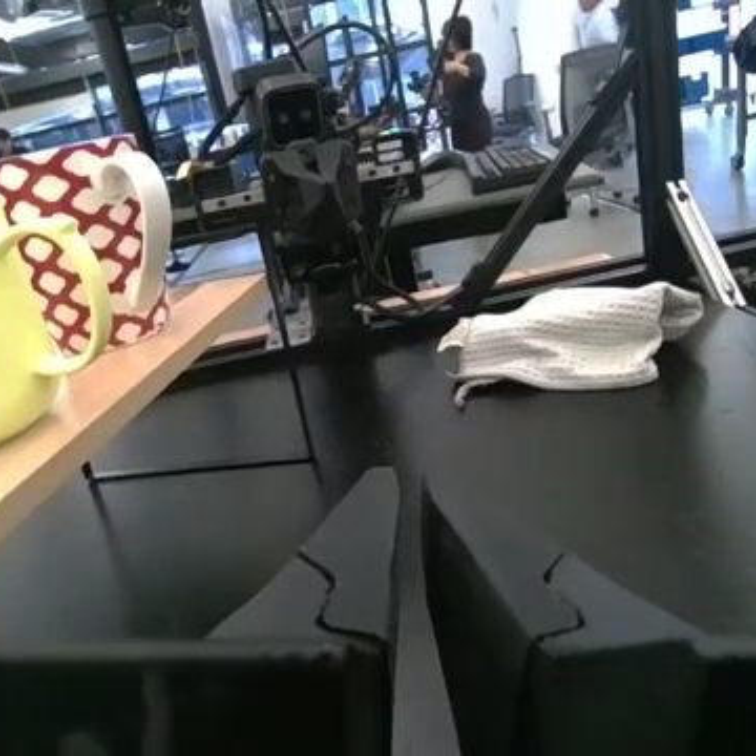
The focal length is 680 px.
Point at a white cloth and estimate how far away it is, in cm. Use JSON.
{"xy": [578, 339], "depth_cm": 55.6}
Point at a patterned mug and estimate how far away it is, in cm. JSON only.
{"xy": [93, 181], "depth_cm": 33.9}
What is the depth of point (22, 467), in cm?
24.5
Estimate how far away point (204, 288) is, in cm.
48.8
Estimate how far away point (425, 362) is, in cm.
66.8
